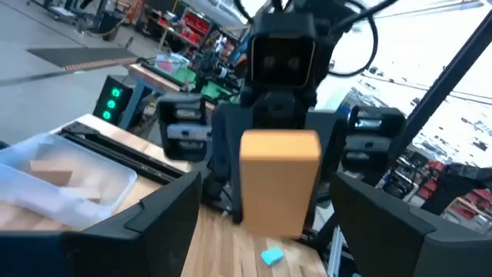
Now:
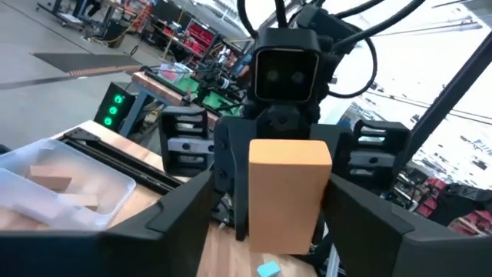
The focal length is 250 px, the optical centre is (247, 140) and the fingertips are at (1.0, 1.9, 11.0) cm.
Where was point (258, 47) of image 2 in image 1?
[254, 34]
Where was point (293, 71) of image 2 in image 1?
[289, 57]
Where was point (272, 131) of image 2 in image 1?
[268, 119]
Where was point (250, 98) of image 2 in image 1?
[246, 85]
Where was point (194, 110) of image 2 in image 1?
[192, 97]
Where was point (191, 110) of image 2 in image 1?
[188, 97]
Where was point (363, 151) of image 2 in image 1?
[359, 135]
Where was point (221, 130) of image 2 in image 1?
[218, 119]
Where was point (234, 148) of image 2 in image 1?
[230, 136]
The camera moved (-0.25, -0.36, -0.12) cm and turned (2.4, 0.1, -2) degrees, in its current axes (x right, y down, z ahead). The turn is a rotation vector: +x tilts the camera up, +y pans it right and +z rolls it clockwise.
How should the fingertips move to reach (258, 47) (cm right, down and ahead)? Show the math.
Match in image 1: (254, 34)
Lens distortion: small
Without the rotation = (254, 34) rotated by (-2.4, -0.1, 2) degrees = (257, 46)
Disparity in x = 257 - 258 = -1 px, too small to triangulate
Estimated depth: about 17.8 cm
Right of the camera = (x - centre x) * depth / focal length = (258 - 247) * 17.8 / 250 = 0.8 cm
Down from the camera = (y - centre y) * depth / focal length = (47 - 140) * 17.8 / 250 = -6.6 cm
Offset = (right, down, depth) - fingertips = (0.8, -6.6, 17.8) - (1.0, 1.9, 11.0) = (-0.2, -8.5, 6.8) cm
Is that point where the fingertips would close? no
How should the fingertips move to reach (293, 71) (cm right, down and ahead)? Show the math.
Match in image 1: (289, 57)
Lens distortion: small
Without the rotation = (289, 57) rotated by (-2.4, -0.1, 2) degrees = (291, 70)
Disparity in x = 291 - 293 = -2 px, too small to triangulate
Estimated depth: about 19.4 cm
Right of the camera = (x - centre x) * depth / focal length = (293 - 247) * 19.4 / 250 = 3.6 cm
Down from the camera = (y - centre y) * depth / focal length = (71 - 140) * 19.4 / 250 = -5.4 cm
Offset = (right, down, depth) - fingertips = (3.6, -5.4, 19.4) - (1.0, 1.9, 11.0) = (2.6, -7.3, 8.4) cm
Is that point where the fingertips would close? no
